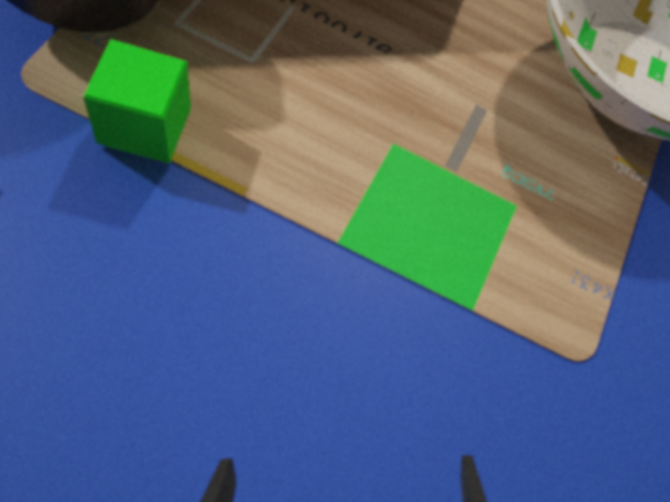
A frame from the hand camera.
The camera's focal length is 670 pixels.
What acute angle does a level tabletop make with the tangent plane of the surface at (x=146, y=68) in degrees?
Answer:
0
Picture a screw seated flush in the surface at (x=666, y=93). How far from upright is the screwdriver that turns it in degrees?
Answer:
0
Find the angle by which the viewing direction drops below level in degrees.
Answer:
61
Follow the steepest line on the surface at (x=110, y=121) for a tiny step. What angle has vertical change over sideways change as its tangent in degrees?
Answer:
90
